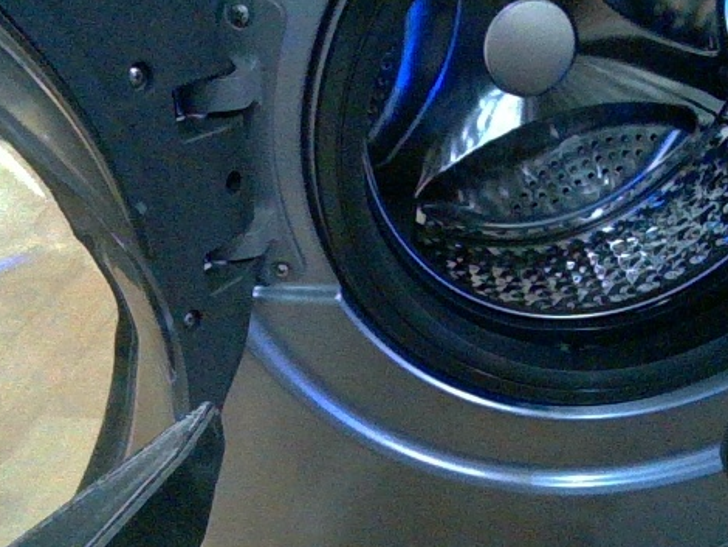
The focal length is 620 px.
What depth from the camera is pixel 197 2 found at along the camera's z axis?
288 millimetres

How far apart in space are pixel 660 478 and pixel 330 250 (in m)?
0.326

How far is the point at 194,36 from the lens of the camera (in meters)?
0.289

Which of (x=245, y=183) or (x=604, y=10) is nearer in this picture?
(x=245, y=183)

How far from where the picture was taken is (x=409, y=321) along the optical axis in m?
0.438

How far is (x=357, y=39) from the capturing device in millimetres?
335

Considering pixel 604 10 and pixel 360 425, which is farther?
pixel 604 10

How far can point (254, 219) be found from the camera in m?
0.373

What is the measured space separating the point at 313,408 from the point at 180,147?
23.5cm

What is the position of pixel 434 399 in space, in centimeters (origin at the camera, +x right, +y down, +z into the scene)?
(5.3, 9.4, 45.7)

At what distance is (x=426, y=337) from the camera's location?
44.5 centimetres

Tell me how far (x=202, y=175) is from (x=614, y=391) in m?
0.337

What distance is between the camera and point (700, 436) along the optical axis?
0.463 meters

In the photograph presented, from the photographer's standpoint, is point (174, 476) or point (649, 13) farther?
point (649, 13)

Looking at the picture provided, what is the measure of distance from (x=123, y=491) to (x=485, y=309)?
439 millimetres

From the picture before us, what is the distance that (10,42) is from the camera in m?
0.211

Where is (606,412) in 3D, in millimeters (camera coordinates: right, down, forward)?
(186, 107, 456)

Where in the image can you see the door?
(10, 245)
